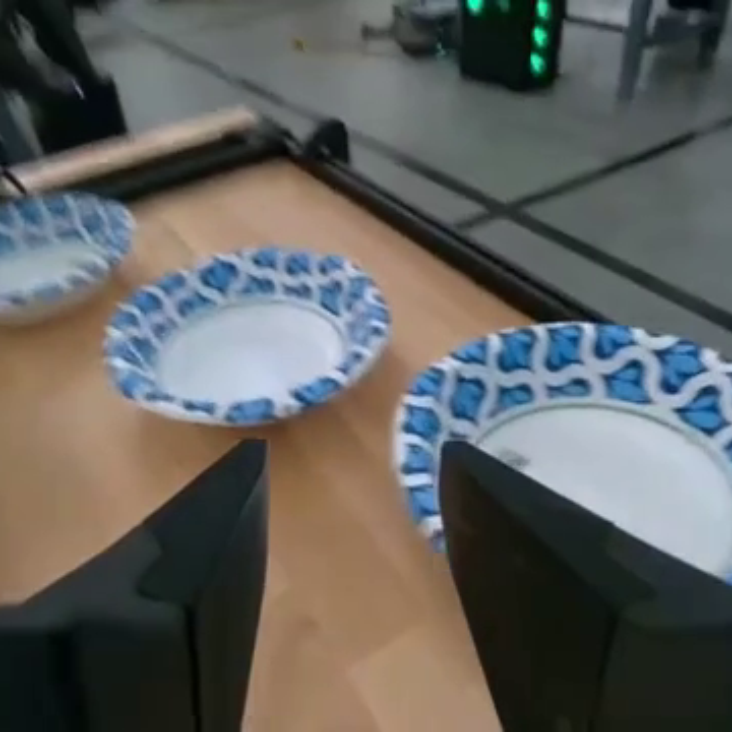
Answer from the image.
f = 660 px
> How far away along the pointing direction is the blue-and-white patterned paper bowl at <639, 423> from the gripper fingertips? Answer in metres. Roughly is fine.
Estimated 0.22 meters.
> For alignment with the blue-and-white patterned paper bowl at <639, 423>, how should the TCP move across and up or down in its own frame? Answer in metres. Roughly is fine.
Shift 0.17 meters to the right and 0.10 meters down.
